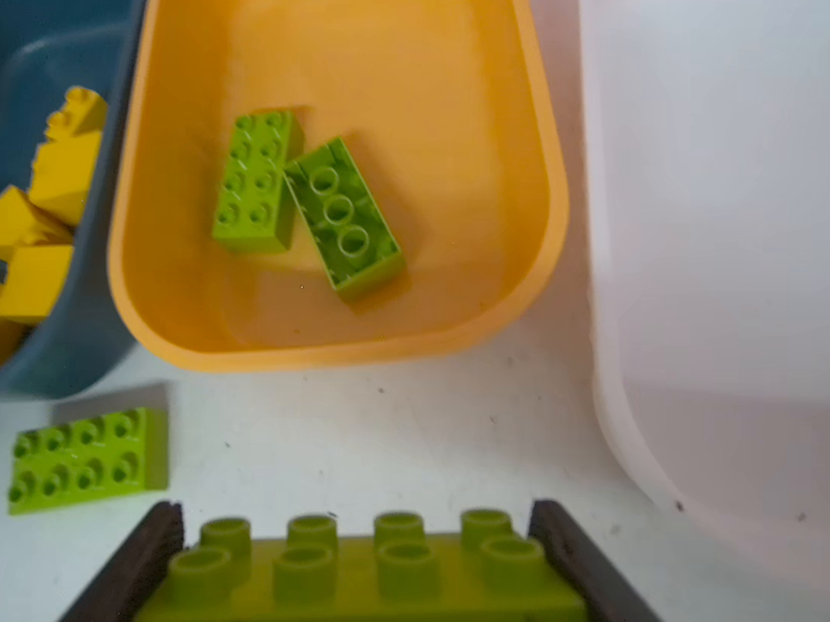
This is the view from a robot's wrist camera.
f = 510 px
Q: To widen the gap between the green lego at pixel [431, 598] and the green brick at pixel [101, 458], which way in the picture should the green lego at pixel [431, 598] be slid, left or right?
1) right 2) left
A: 1) right
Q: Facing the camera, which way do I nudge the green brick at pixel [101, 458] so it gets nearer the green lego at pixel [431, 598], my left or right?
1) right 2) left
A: 2) left
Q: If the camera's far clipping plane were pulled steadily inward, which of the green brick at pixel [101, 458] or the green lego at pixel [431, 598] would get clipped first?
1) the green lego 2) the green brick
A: 2) the green brick
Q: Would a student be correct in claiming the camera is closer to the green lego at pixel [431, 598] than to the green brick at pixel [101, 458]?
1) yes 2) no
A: 1) yes
